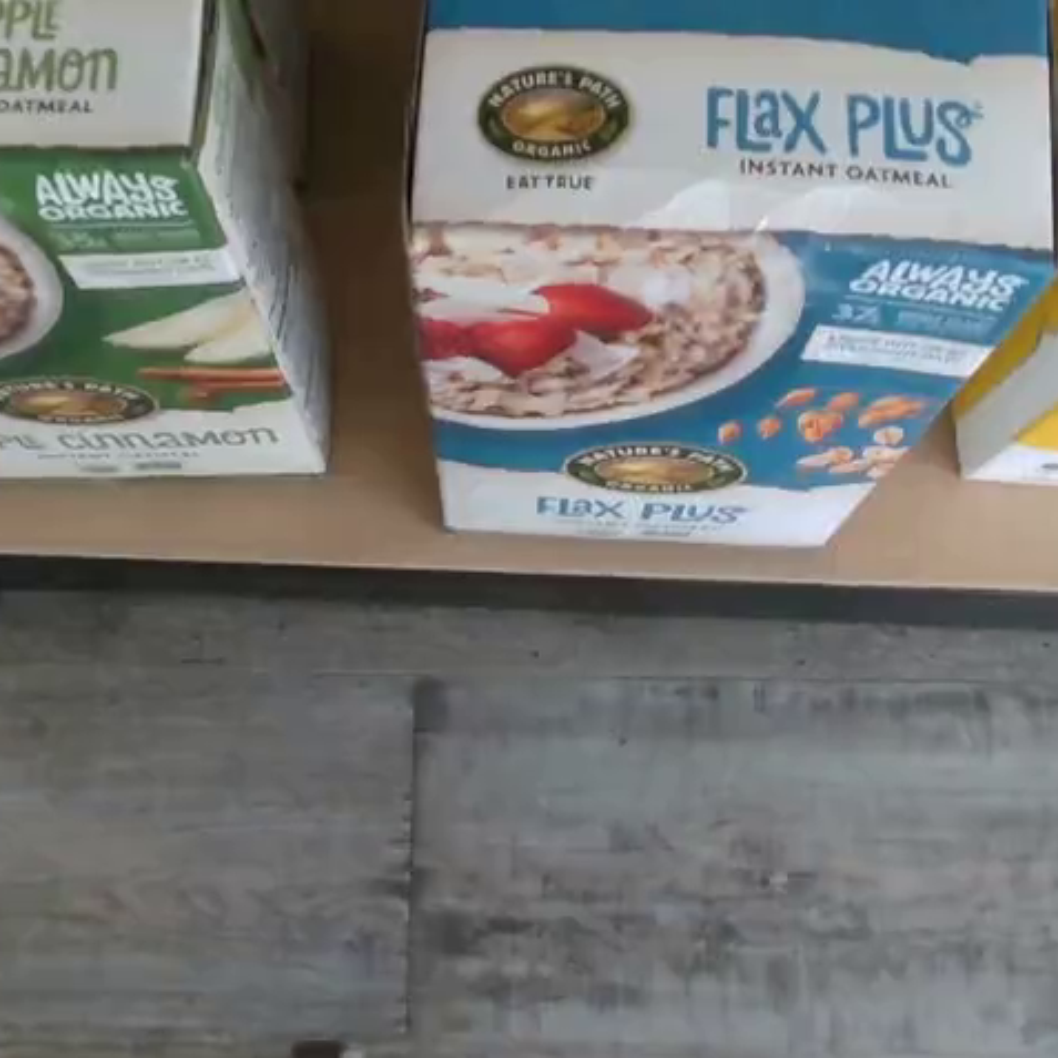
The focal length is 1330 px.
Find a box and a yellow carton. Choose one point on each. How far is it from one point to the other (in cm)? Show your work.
Box: pixel (730, 231), depth ≈ 25.6 cm
Yellow carton: pixel (1050, 413), depth ≈ 38.2 cm
Difference in the image plane ≈ 11.9 cm
Depth difference = 38.2 − 25.6 = 12.6 cm
Total distance = √(difference in the image plane² + depth difference²) = √(11.9² + 12.6²) = 17.3 cm
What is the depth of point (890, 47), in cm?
26.3
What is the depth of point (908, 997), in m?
0.49
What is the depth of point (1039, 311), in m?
0.39
